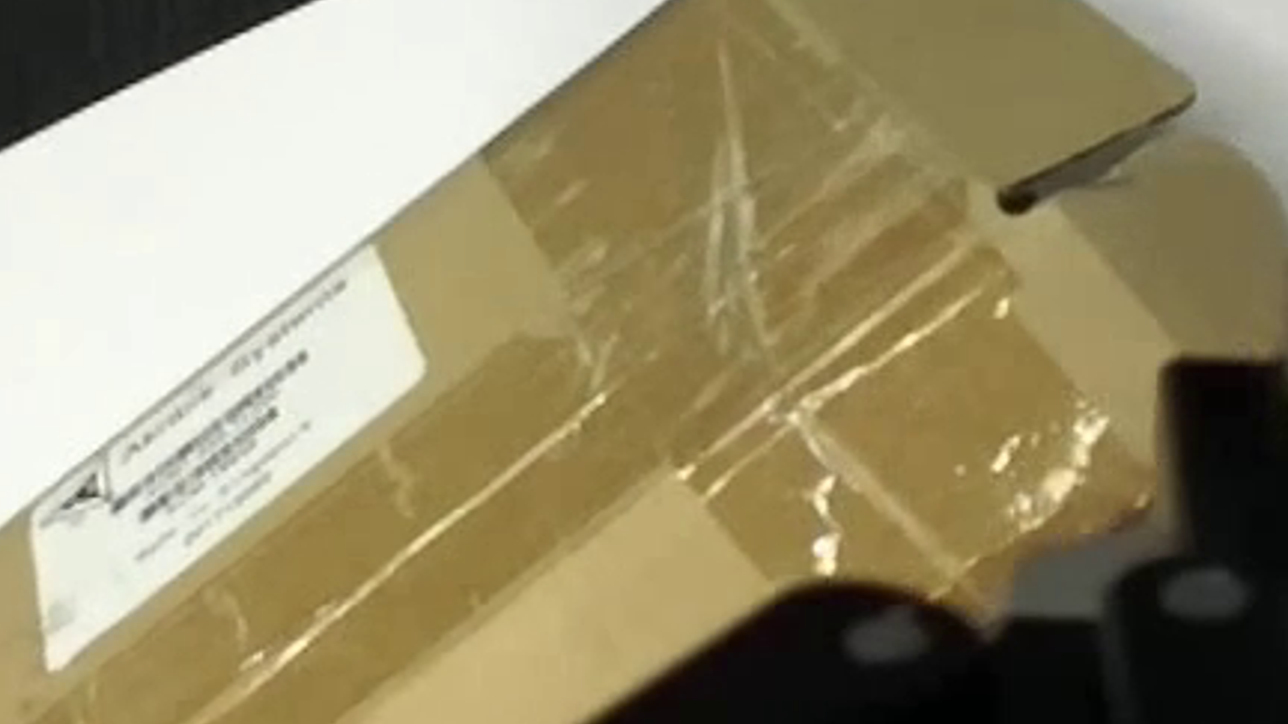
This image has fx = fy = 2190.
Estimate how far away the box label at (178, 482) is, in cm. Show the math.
True size ≈ 7.7 cm
Edge pixels: (40, 592), (400, 306)
Apparent size = √((400 − 40)² + (592 − 306)²) = 460 px
Distance = focal length × true size ÷ apparent size = 2190 × 7.7 ÷ 460 = 36.7 cm
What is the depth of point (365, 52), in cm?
50.7
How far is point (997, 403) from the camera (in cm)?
28.7
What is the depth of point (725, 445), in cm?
29.4
